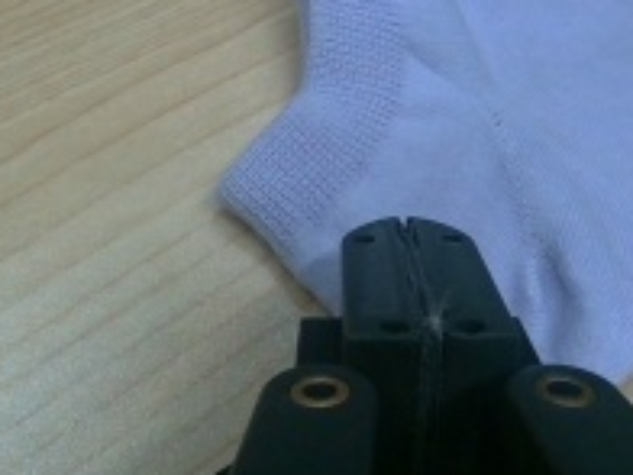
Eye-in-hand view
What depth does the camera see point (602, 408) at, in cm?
6.1 cm.
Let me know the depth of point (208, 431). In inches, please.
4.0 in.
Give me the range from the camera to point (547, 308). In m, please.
0.105 m.
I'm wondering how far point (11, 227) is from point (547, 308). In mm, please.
87 mm.
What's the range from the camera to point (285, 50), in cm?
14.0 cm.
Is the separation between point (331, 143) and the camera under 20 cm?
Yes.
